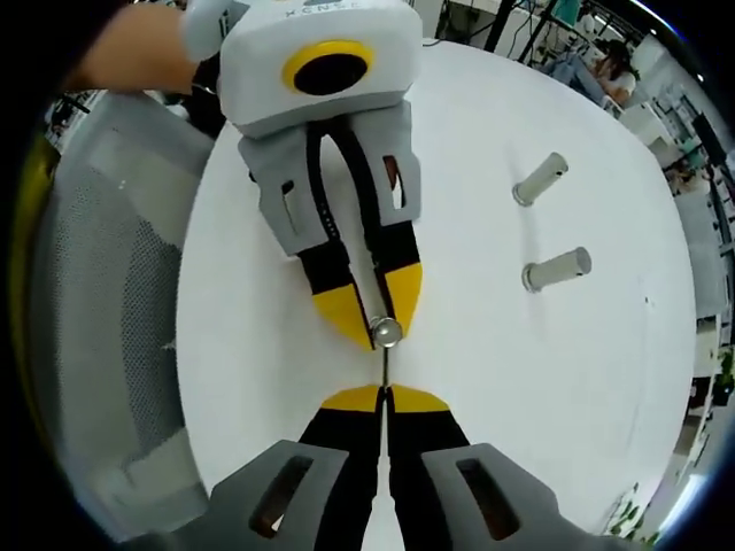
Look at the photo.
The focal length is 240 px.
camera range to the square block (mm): Not in the image
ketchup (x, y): Can't see any ketchup
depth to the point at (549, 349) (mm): 172
